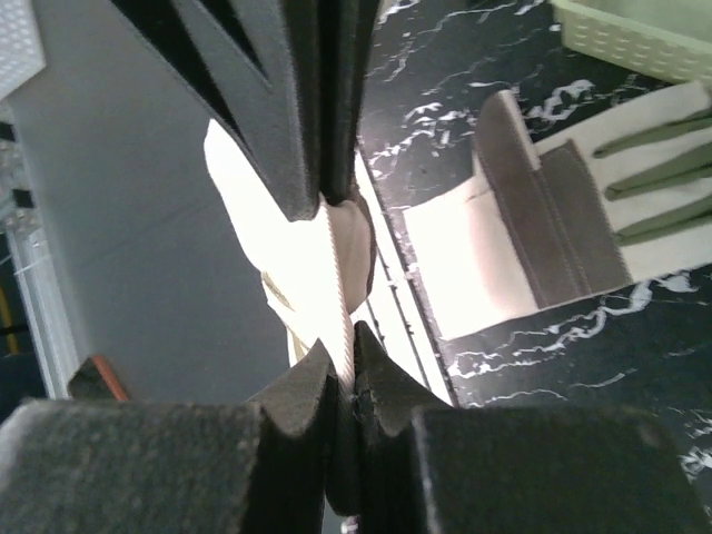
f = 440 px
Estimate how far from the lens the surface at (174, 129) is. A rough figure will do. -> 540 mm
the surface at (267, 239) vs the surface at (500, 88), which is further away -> The surface at (500, 88)
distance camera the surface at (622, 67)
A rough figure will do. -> 348 mm
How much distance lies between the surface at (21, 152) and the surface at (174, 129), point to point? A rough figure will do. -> 320 mm
